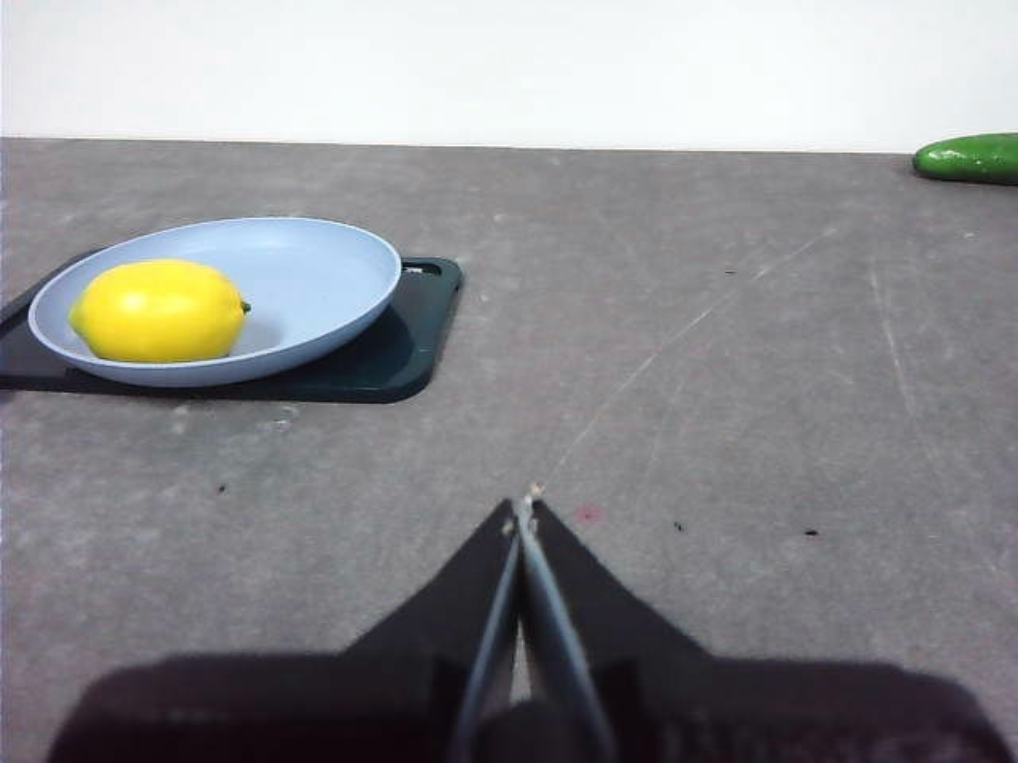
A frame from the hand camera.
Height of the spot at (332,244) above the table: 2.2 centimetres
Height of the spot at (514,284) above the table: 0.0 centimetres
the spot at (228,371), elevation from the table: 2.2 centimetres
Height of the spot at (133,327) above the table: 4.6 centimetres
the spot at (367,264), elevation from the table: 2.1 centimetres
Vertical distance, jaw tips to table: 12.0 centimetres
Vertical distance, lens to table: 21.4 centimetres
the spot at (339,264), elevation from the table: 1.5 centimetres
